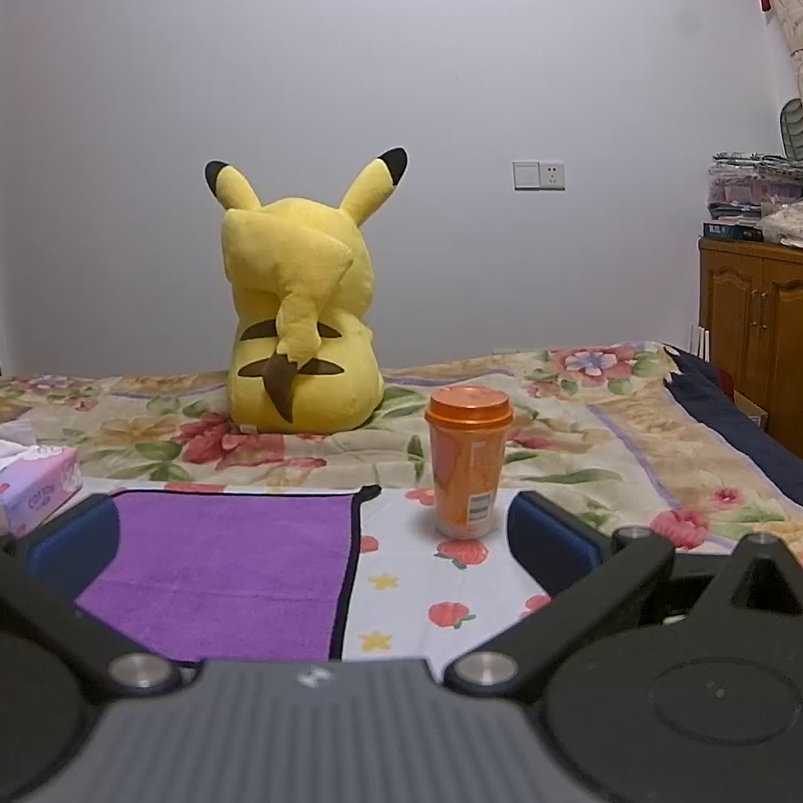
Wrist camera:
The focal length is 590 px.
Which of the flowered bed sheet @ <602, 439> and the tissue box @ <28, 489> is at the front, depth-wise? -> The tissue box.
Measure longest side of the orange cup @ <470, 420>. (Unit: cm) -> 14.8 cm.
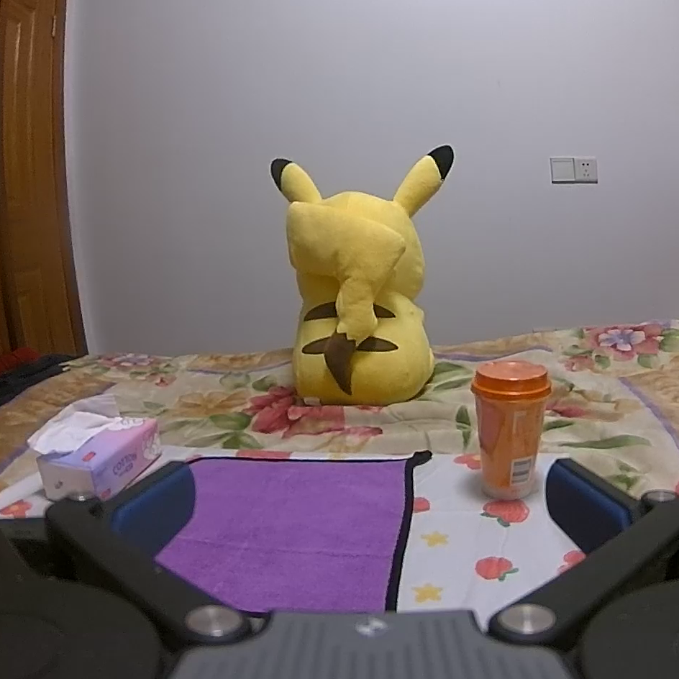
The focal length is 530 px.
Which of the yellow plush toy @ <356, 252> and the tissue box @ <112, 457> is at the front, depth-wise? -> The tissue box.
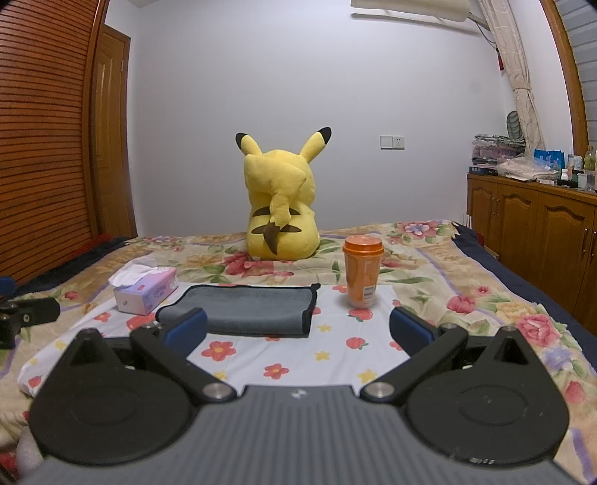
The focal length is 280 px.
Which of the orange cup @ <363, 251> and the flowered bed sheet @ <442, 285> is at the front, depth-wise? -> The orange cup.
